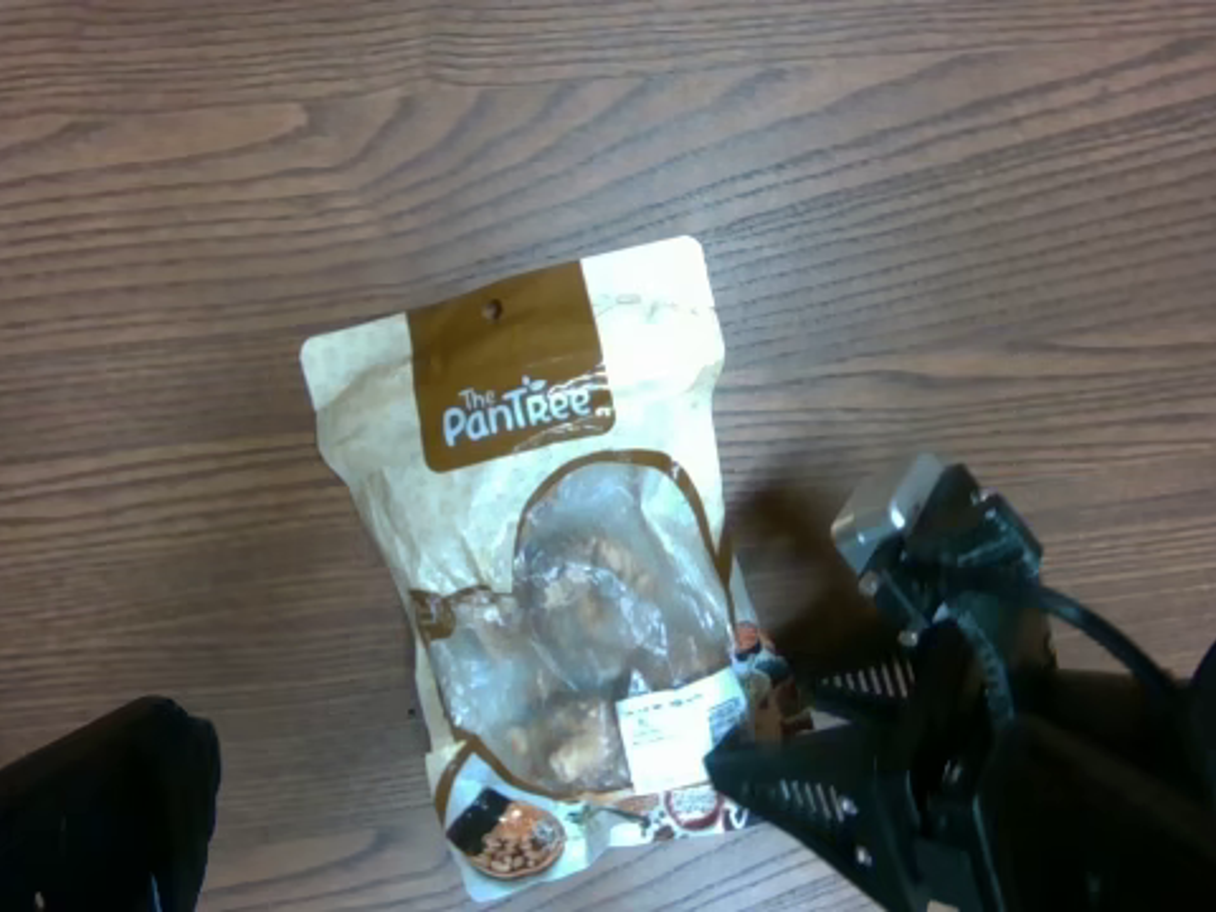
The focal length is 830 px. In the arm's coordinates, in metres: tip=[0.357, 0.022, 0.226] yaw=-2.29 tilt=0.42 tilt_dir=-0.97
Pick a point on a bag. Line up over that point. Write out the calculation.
Bag: at (540, 558)
Where the gripper would land: (531, 522)
Error right in the picture ~ 0.003 m
Error up in the picture ~ -0.013 m
Picture right, in the arm's axes = (cos(yaw), sin(yaw)) = (cos(-2.29), sin(-2.29)) = (-0.659, -0.752)
Picture up, in the arm's axes = (-sin(yaw), cos(yaw)) = (0.752, -0.659)
Move = error right * picture right + error up * picture up = 0.003 * (-0.659, -0.752) + (-0.013) * (0.752, -0.659) = (-0.012, 0.006) m
Target = tip + move = (0.357, 0.022) + (-0.012, 0.006) = (0.345, 0.028) m
Distance to move = sqrt((-0.012)**2 + 0.006**2) = 0.013 m
Lined up already (within 0.02 m)? 0.013 < 0.02, so yes
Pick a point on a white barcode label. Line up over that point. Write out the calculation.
White barcode label: at (667, 730)
Where the gripper would land: (531, 522)
Error right in the picture ~ 0.050 m
Error up in the picture ~ -0.076 m
Picture right, in the arm's axes = (cos(yaw), sin(yaw)) = (cos(-2.29), sin(-2.29)) = (-0.659, -0.752)
Picture up, in the arm's axes = (-sin(yaw), cos(yaw)) = (0.752, -0.659)
Move = error right * picture right + error up * picture up = 0.050 * (-0.659, -0.752) + (-0.076) * (0.752, -0.659) = (-0.090, 0.012) m
Target = tip + move = (0.357, 0.022) + (-0.090, 0.012) = (0.267, 0.034) m
Distance to move = sqrt((-0.090)**2 + 0.012**2) = 0.091 m
Lined up already (within 0.02 m)? 0.091 >= 0.02, so no
